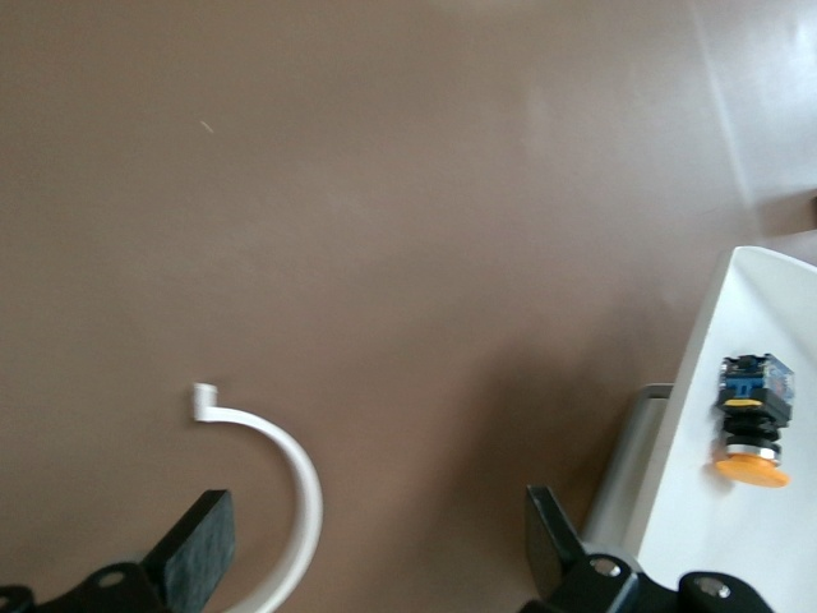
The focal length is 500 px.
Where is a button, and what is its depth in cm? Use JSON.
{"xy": [755, 429], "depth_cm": 34.3}
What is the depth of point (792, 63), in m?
0.908
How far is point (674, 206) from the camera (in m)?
0.686
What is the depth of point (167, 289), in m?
0.360
